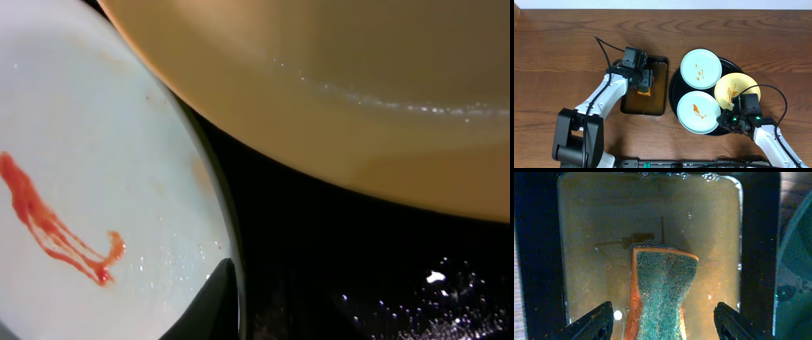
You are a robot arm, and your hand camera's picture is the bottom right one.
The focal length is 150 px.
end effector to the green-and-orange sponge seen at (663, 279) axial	1.1 in
